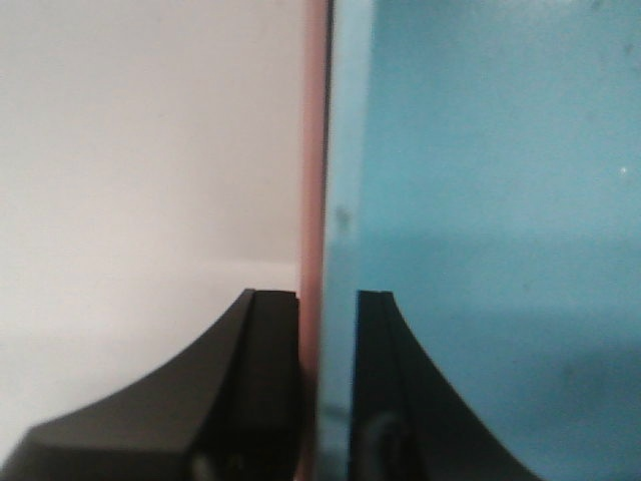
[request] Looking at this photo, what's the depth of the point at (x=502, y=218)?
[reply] 194 millimetres
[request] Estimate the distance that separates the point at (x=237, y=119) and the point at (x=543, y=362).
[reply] 160 millimetres
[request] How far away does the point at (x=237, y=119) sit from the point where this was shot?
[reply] 201 millimetres
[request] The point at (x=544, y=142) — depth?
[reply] 188 millimetres
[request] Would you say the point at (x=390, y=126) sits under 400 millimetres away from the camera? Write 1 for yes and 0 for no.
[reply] 1
